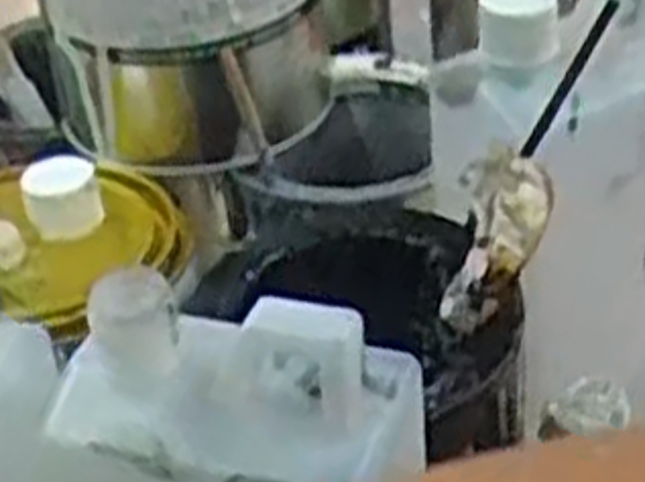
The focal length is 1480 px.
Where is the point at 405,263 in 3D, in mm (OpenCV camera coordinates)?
(29, 8, 507)

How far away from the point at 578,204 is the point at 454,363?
0.283ft

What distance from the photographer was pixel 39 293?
524 millimetres

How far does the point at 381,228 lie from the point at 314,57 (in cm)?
9.5

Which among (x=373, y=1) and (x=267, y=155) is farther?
(x=373, y=1)

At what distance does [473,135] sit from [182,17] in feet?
0.359

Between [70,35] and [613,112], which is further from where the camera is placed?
[70,35]

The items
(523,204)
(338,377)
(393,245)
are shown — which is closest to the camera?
(338,377)

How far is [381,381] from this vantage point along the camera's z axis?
0.402 meters

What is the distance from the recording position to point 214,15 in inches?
20.40

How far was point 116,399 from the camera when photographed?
0.406 m

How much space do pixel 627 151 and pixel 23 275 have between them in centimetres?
21.3

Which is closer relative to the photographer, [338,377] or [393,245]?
[338,377]

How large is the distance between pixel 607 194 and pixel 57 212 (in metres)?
0.192

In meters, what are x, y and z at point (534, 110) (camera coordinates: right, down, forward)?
(0.071, -0.044, 0.493)

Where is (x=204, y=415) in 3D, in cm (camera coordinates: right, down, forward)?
(-3.2, 4.7, 40.4)

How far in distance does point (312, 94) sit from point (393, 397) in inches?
8.51

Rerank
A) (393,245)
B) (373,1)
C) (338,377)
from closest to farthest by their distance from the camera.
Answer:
(338,377), (393,245), (373,1)

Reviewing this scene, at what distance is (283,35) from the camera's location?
54.5 cm

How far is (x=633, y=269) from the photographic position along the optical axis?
0.541m

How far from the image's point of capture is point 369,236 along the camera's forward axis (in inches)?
20.39

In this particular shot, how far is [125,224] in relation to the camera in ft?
1.773

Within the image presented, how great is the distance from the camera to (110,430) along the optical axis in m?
0.400
